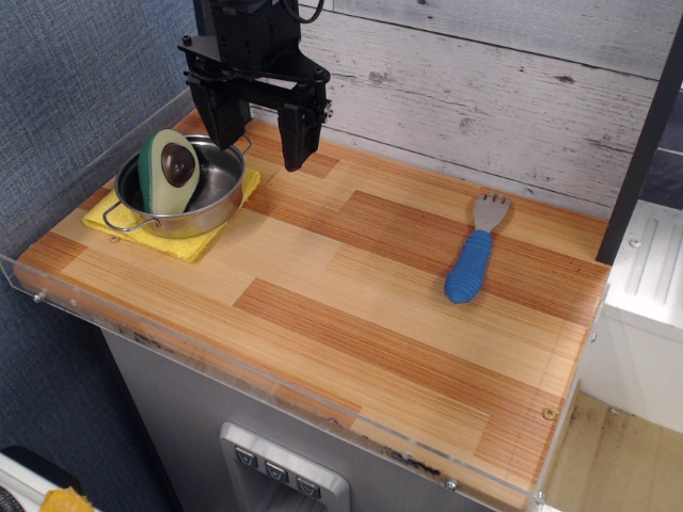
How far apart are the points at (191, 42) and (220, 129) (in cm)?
5.5
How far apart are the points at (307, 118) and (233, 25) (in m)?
0.065
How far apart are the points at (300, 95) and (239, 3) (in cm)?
6.0
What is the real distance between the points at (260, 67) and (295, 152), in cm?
5.3
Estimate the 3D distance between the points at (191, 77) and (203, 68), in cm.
0.9
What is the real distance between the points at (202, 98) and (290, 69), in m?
0.066
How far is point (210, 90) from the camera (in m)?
0.393
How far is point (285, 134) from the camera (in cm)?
38.3
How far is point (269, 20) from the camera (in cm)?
35.5
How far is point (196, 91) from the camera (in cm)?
39.5
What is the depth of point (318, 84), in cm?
35.6
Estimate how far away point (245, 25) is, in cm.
34.5
